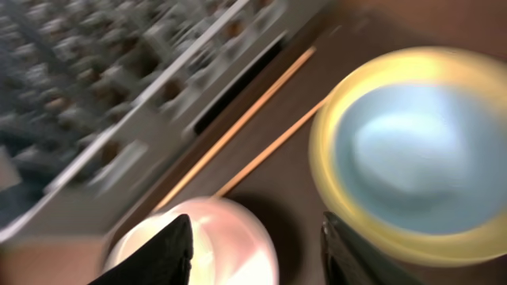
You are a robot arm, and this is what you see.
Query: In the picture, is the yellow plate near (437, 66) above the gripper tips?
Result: Yes.
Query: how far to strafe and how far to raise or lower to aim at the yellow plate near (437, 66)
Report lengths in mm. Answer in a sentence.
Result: The alignment correction needed for the yellow plate in the tool frame is 174 mm right and 36 mm up.
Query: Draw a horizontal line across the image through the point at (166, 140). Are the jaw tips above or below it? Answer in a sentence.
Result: In the image, the jaw tips are below the point at (166, 140).
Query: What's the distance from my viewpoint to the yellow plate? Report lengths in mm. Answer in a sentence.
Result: The z-distance from the camera to the yellow plate is 239 mm.
